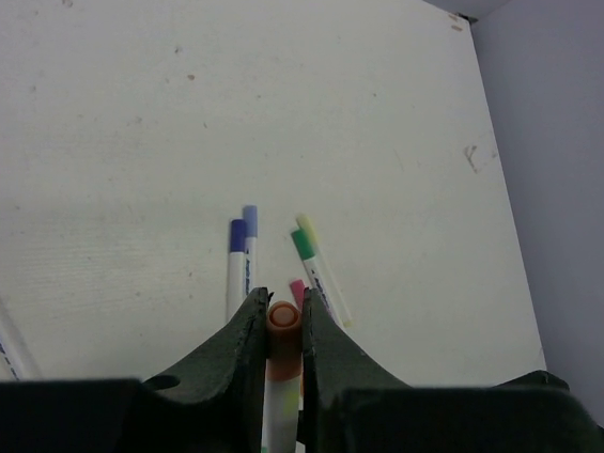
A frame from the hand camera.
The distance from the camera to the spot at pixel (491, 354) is 22.2 inches.
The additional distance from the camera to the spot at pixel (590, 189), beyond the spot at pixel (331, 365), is 21.7 inches.
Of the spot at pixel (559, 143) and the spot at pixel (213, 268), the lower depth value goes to the spot at pixel (213, 268).
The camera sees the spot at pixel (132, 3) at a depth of 14.6 inches.
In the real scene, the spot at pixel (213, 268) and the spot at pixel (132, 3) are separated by 9.6 inches, point to point.
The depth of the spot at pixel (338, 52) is 20.2 inches.
